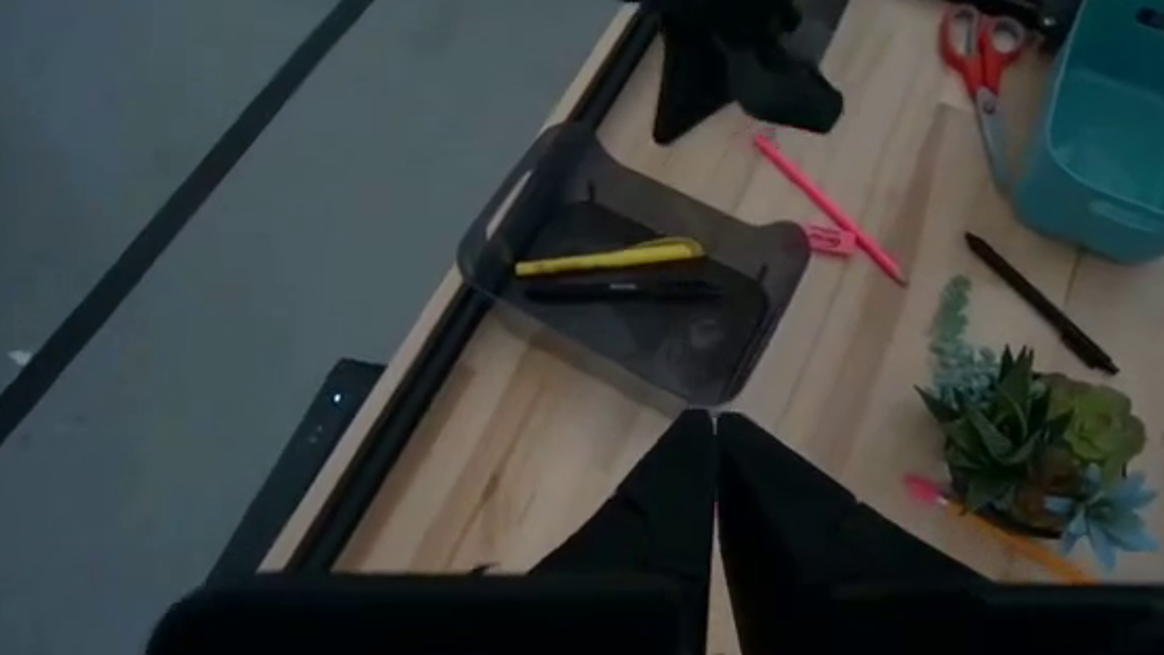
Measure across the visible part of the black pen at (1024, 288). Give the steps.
Actual span ≈ 14.2 cm
Edges: (970, 233), (1111, 375)
Apparent span = √((1111 - 970)² + (375 - 233)²) = 200 px
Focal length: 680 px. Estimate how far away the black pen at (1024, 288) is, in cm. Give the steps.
Depth = focal length × actual span / apparent span = 680 × 14.2 / 200 = 48.3 cm
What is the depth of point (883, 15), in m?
0.613
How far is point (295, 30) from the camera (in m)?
1.642
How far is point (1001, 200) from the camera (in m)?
0.543
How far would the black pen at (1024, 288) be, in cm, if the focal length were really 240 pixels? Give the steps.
Depth = focal length × actual span / apparent span = 240 × 14.2 / 200 = 17.0 cm
